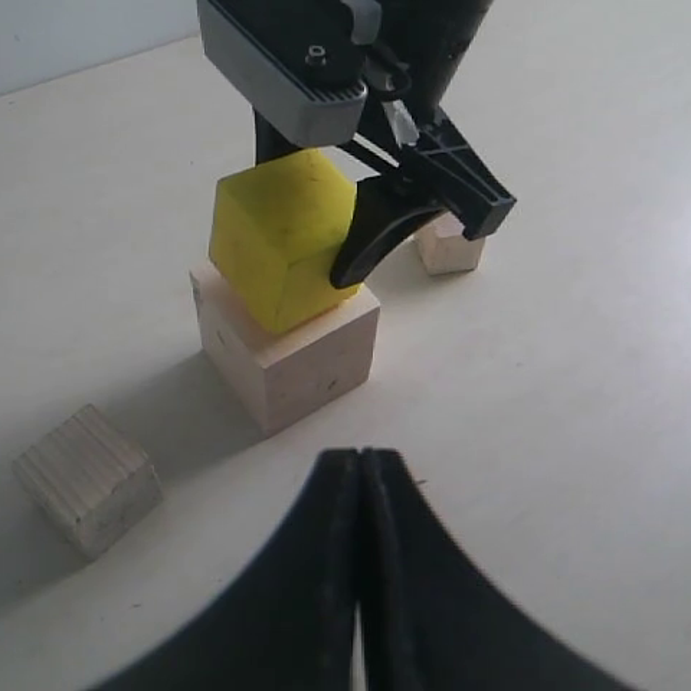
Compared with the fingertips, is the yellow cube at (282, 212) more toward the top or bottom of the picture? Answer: The yellow cube at (282, 212) is nearer the top of the picture than the fingertips.
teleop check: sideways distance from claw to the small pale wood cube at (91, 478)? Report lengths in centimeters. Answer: Something like 13.4 cm left.
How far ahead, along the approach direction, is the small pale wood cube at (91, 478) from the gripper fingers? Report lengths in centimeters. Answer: That'd be 20.2 cm.
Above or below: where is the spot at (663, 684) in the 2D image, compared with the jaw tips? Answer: In the 2D image, the spot at (663, 684) is below the jaw tips.
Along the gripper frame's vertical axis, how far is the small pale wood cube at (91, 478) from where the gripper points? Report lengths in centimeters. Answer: The gripper should go 12.9 cm down.
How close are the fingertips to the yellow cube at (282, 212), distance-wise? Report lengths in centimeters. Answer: 22.7 cm from the fingertips.
